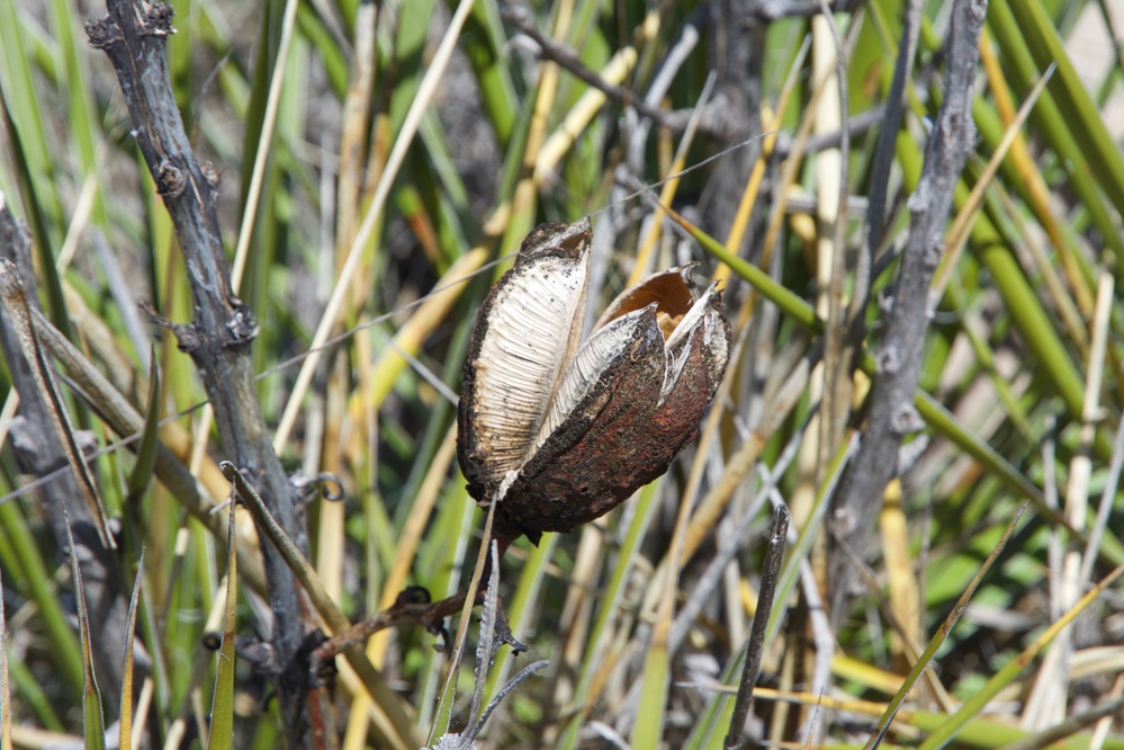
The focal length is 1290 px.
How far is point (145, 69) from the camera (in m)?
0.23
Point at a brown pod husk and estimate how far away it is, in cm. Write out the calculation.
Pixel: (584, 391)
Edge pixels: (495, 534), (667, 270)
Apparent span = sqrt((667 - 495)^2 + (534 - 270)^2) = 315 px
Real span: about 5.5 cm
Depth = focal length * real span / apparent span = 1290 * 5.5 / 315 = 22.5 cm
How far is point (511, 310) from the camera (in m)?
0.23
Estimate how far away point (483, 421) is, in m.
0.23
